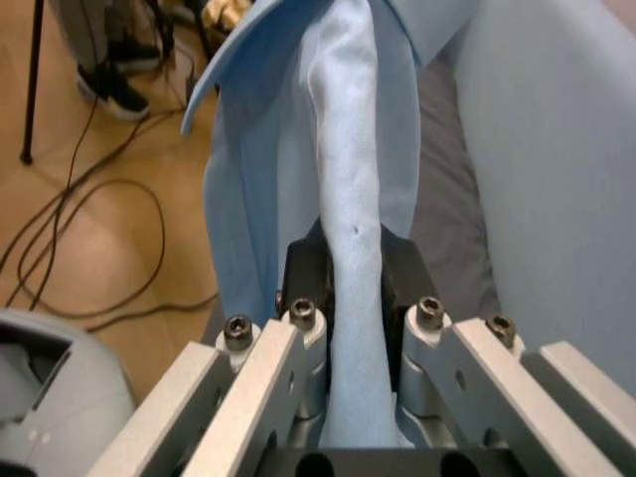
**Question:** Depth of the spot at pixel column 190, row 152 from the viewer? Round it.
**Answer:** 52 in

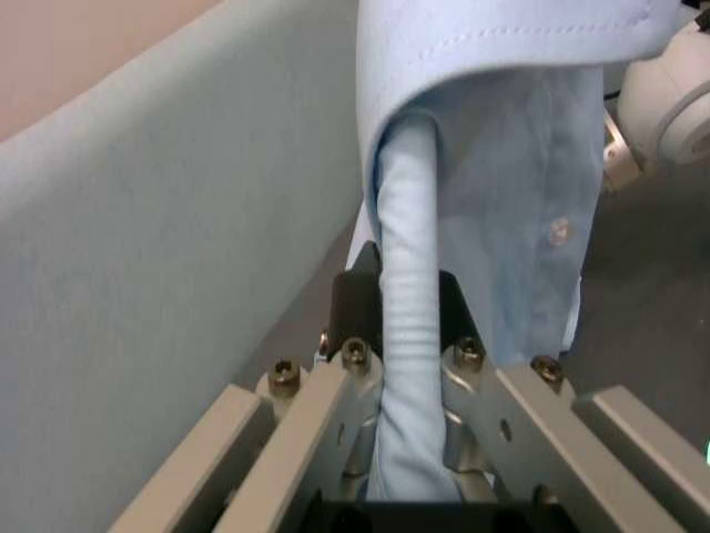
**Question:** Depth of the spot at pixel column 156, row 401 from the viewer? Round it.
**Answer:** 22 in

